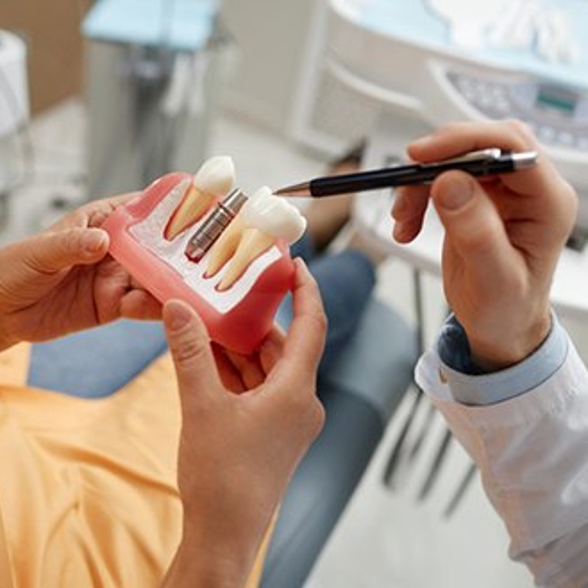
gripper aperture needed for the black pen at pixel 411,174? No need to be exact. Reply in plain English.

Probably around 1 cm.

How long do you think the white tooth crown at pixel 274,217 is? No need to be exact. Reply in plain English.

It's about 4 cm long.

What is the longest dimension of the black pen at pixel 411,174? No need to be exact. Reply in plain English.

I'd guess 13 cm.

